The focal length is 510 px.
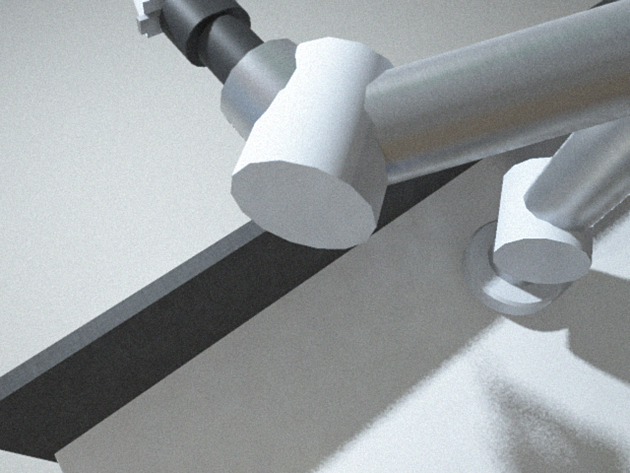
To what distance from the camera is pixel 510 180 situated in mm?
574

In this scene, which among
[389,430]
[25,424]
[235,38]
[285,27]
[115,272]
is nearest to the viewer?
[235,38]

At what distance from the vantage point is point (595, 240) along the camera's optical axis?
69.6 centimetres

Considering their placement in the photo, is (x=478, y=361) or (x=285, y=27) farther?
(x=285, y=27)

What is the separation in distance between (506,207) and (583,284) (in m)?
0.200

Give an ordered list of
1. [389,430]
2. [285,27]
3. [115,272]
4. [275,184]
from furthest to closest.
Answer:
[285,27], [115,272], [389,430], [275,184]

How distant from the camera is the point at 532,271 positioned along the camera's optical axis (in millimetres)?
563

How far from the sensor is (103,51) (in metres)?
1.850

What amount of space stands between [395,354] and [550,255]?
0.710 ft

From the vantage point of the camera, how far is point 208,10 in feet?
1.198

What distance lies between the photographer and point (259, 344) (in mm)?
638

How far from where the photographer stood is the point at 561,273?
0.550 m

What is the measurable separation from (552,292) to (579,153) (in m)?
0.236

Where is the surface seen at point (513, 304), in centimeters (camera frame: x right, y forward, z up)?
(24.2, 62.0, -8.4)

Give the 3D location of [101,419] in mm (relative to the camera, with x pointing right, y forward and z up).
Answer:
(-249, 593, -213)

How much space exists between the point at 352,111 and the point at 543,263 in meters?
0.340

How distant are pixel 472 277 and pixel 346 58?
15.73 inches

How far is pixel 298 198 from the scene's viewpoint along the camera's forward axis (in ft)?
1.031

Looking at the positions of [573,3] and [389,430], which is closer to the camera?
[389,430]

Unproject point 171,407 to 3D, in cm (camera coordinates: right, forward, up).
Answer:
(-17.0, 60.3, -20.3)

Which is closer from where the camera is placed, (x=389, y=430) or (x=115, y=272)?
(x=389, y=430)

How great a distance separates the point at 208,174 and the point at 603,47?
1355 mm

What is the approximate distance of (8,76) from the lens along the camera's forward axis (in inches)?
70.92
